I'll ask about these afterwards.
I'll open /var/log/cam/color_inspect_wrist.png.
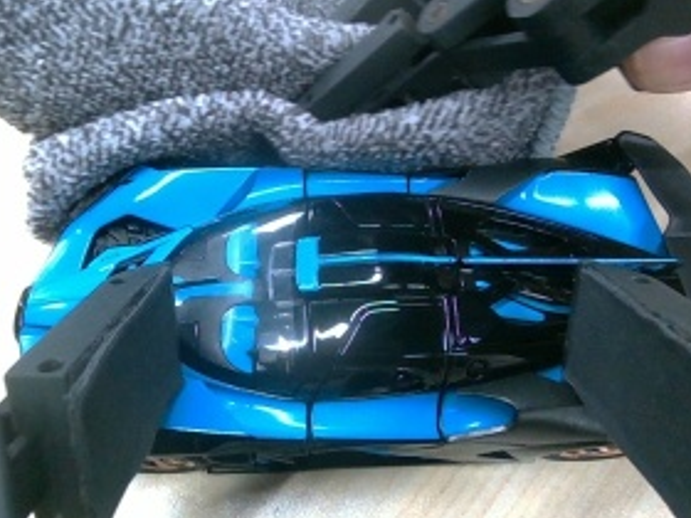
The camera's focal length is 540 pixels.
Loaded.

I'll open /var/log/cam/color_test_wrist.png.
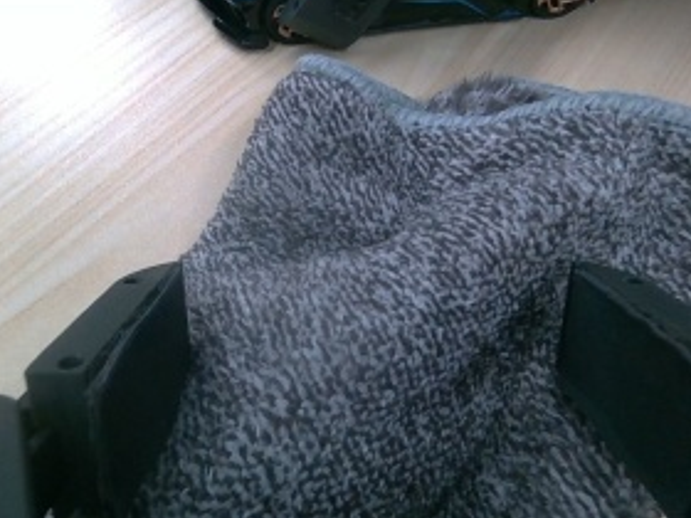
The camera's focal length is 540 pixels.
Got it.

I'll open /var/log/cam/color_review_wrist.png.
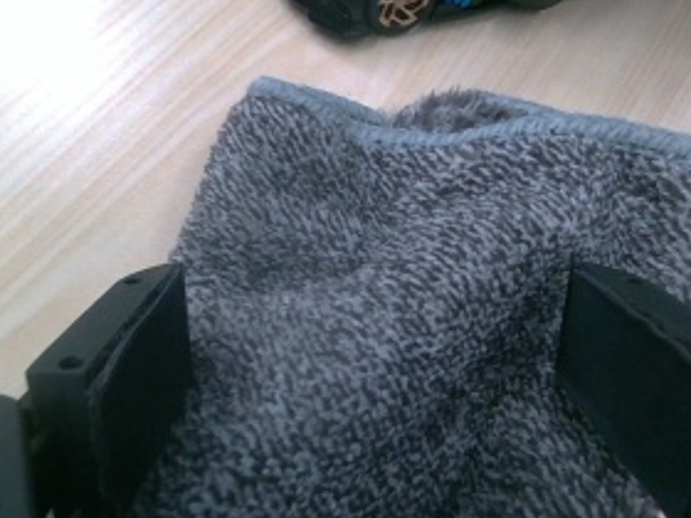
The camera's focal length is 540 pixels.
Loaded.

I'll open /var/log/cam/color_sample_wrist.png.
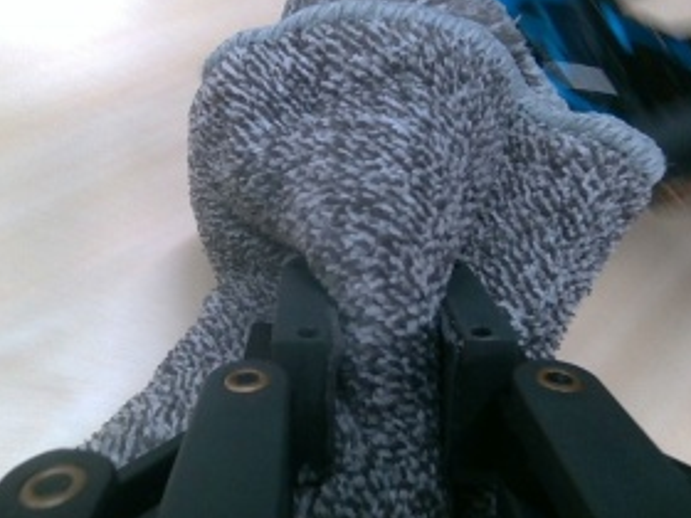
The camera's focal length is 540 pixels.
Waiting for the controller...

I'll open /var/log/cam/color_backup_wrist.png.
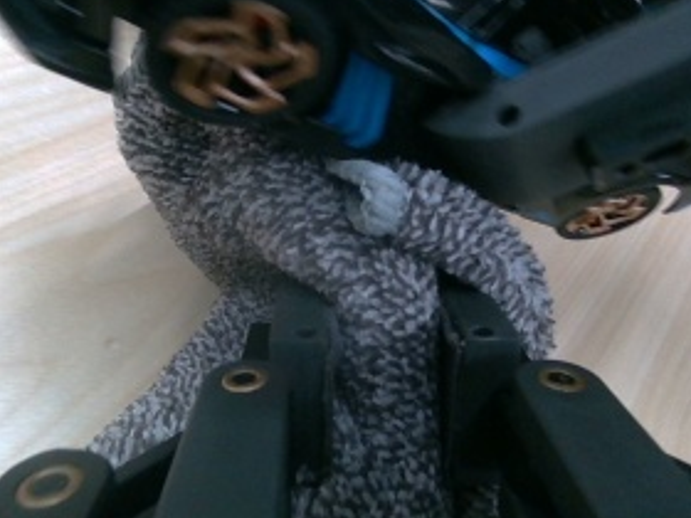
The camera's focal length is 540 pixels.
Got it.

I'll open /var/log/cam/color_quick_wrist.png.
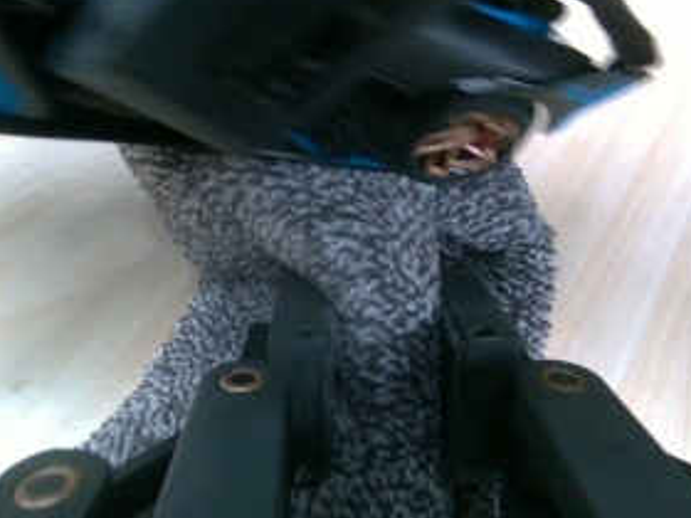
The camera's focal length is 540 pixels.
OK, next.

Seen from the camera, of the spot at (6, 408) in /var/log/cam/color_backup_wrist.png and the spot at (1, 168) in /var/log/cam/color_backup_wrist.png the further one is the spot at (1, 168) in /var/log/cam/color_backup_wrist.png.
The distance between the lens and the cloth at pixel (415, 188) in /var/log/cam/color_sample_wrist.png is 83mm.
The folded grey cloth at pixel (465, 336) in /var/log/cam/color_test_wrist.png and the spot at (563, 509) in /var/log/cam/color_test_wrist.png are 31mm apart.
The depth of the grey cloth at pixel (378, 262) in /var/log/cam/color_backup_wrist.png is 75mm.
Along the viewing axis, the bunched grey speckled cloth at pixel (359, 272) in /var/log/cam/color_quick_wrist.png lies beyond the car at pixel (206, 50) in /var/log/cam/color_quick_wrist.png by 27mm.
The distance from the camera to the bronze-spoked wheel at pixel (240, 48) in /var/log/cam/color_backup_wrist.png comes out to 56mm.
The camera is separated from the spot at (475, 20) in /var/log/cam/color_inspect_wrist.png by 101mm.
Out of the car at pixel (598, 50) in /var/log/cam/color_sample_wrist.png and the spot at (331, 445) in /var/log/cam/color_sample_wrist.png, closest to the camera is the spot at (331, 445) in /var/log/cam/color_sample_wrist.png.
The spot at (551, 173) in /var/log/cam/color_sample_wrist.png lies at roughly 95mm from the camera.
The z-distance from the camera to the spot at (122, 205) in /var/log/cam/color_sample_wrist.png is 170mm.
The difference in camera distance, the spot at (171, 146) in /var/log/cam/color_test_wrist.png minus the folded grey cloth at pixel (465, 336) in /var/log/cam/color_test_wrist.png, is 71mm.
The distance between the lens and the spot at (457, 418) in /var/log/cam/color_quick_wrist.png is 69mm.
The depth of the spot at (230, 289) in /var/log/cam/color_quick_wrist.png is 106mm.
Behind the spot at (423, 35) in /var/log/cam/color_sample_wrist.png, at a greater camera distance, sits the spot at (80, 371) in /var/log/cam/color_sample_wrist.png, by 56mm.
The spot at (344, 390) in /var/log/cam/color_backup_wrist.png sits 75mm from the camera.
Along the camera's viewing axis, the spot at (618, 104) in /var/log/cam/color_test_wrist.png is 96mm out.
